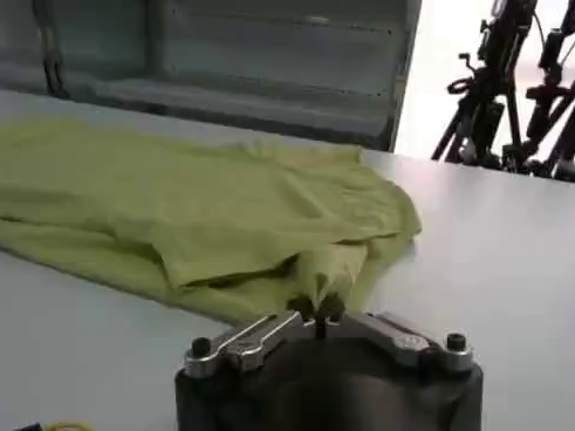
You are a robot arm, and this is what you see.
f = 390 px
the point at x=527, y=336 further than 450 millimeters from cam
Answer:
Nope
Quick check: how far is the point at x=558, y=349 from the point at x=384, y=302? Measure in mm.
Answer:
That's roughly 106 millimeters.
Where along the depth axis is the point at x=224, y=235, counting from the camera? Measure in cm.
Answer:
28.4 centimeters or so.
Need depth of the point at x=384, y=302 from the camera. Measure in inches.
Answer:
Around 9.9 inches.
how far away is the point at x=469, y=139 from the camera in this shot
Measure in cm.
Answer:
Depth: 101.4 centimeters.
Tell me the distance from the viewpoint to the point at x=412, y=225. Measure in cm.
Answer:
Approximately 34.8 centimeters.
